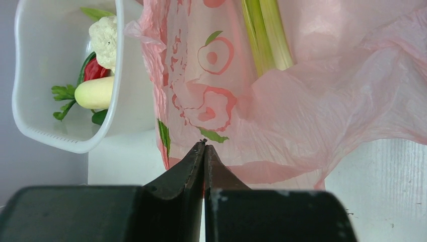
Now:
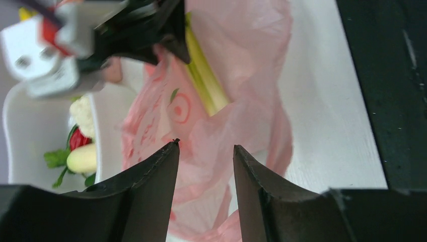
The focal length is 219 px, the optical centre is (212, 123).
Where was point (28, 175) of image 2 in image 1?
[35, 95]
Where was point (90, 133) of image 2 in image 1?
[108, 64]
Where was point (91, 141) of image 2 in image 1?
[110, 74]
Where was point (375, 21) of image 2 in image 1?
out of view
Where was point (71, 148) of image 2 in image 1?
[85, 77]
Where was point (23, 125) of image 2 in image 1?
[36, 37]
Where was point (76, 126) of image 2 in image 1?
[93, 54]
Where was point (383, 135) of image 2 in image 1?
out of view
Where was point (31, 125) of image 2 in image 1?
[46, 39]
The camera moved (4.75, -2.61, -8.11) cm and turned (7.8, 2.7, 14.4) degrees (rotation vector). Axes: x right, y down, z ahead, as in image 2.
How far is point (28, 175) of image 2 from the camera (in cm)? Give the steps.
Same point in image 1: (35, 95)
Lens distortion: small
With the camera's turn undone = (35, 95) rotated by (-7.8, -2.7, -14.4) degrees = (19, 172)
Disparity in x = 19 - 28 = -9 px, too small to triangulate
Depth ≈ 53.3 cm
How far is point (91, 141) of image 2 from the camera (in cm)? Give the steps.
Same point in image 1: (110, 74)
Lens distortion: small
With the camera's turn undone = (110, 74) rotated by (-7.8, -2.7, -14.4) degrees = (93, 132)
Disparity in y = 132 - 141 = -9 px, too small to triangulate
Depth ≈ 58.5 cm
